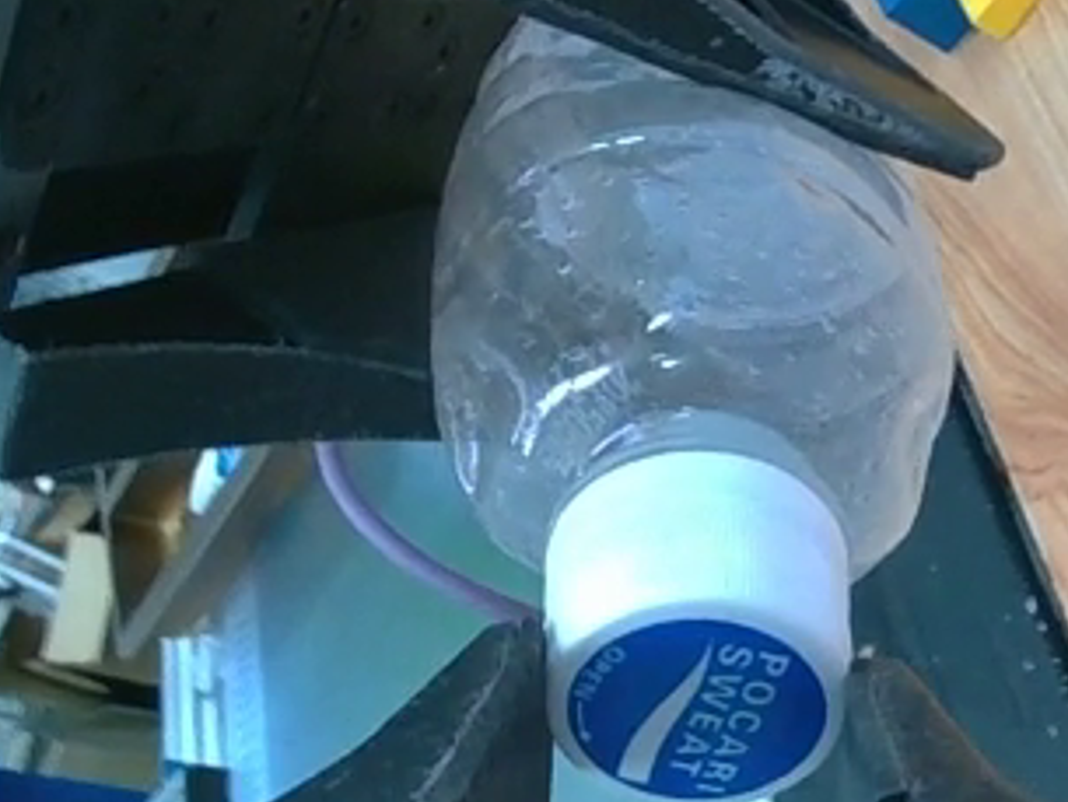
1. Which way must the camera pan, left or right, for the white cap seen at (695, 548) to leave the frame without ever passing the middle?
left
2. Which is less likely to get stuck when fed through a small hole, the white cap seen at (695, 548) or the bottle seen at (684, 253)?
the white cap
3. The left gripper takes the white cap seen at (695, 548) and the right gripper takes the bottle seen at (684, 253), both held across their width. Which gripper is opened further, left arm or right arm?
right arm
